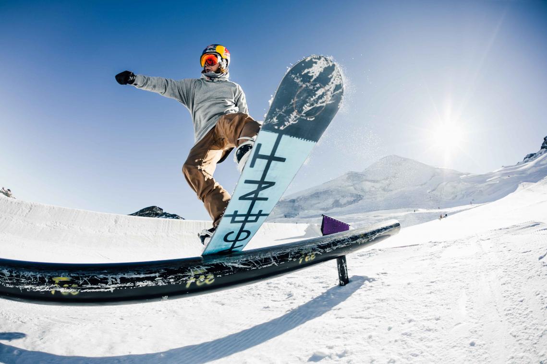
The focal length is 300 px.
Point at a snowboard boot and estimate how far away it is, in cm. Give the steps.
Position in the image: (243, 152)
Opposite edges: (237, 170), (249, 137)
Size in the image = sqrt((249 - 237)^2 + (170 - 137)^2) = 35 px
Physical size ≈ 23.8 cm
Distance = focal length * physical size / size in the image = 300 * 23.8 / 35 = 204.0 cm
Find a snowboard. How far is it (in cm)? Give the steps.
Position in the image: (280, 148)
Opposite edges: (221, 253), (330, 60)
Size in the image = sqrt((330 - 221)^2 + (253 - 60)^2) = 222 px
Physical size ≈ 129.9 cm
Distance = focal length * physical size / size in the image = 300 * 129.9 / 222 = 175.5 cm
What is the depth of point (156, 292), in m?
1.384
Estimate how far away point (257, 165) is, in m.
1.708
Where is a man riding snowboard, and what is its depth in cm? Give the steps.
Position in the image: (208, 124)
Opposite edges: (203, 51), (209, 238)
Size in the image = sqrt((209 - 203)^2 + (238 - 51)^2) = 187 px
Physical size ≈ 148.0 cm
Distance = focal length * physical size / size in the image = 300 * 148.0 / 187 = 237.4 cm
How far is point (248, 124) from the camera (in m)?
1.987
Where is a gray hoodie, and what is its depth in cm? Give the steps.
Position in the image: (200, 97)
Opposite edges: (134, 82), (248, 109)
Size in the image = sqrt((248 - 134)^2 + (109 - 82)^2) = 117 px
Physical size ≈ 97.4 cm
Distance = focal length * physical size / size in the image = 300 * 97.4 / 117 = 249.7 cm
